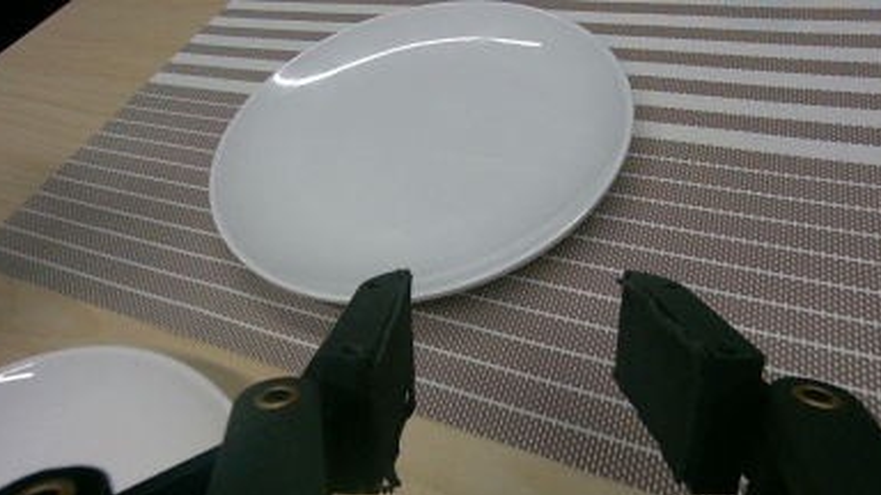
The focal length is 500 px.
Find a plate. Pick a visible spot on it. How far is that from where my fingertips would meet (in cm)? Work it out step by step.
Where the fingertips would meet: at (513, 303), depth ≈ 11.2 cm
Plate: at (423, 152), depth ≈ 24.5 cm
Ahead = object depth - fingertip depth = 24.5 - 11.2 = 13.3 cm
Right of the fingertips ≈ -3.4 cm
Down from the fingertips ≈ -6.7 cm
Straight-line distance = sqrt(ahead^2 + right^2 + down^2) = sqrt(13.3^2 + (-3.4)^2 + (-6.7)^2) = 15.3 cm
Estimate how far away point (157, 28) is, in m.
0.382
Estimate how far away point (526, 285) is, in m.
0.198
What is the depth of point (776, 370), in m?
0.163
